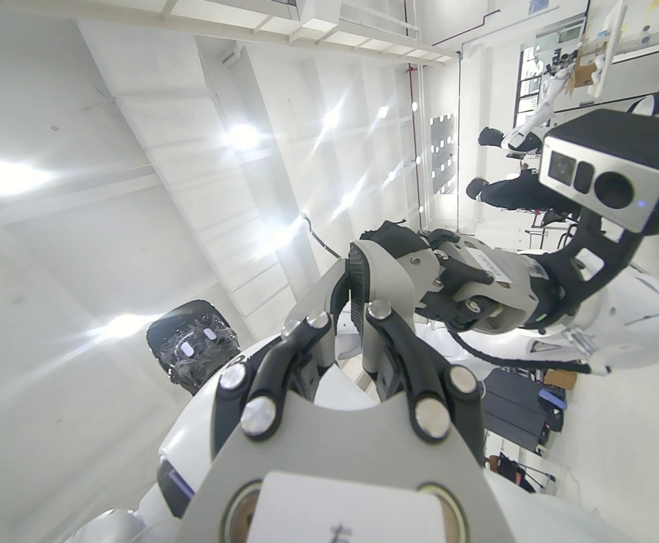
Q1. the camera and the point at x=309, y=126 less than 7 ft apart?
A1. no

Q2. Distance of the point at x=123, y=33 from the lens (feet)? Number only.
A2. 11.1

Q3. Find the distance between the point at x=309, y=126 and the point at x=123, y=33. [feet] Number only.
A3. 10.1

